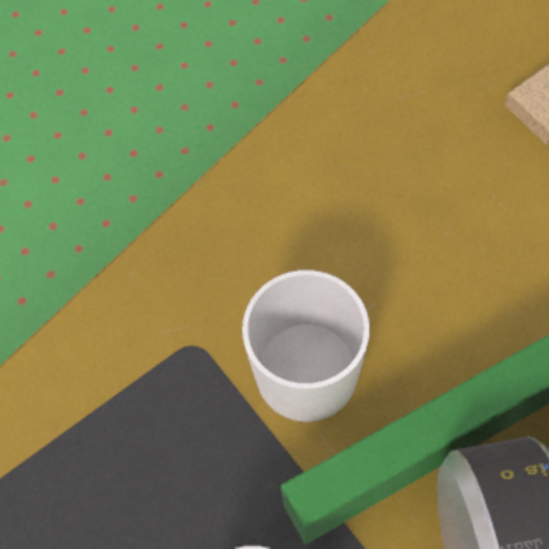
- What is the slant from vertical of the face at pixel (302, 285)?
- ~2°
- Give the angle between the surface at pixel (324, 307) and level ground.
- ~87°
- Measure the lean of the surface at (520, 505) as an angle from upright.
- ~70°
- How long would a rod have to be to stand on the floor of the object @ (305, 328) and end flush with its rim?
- ~4.5 centimeters
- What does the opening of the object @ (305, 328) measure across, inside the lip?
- ~4.3 centimeters
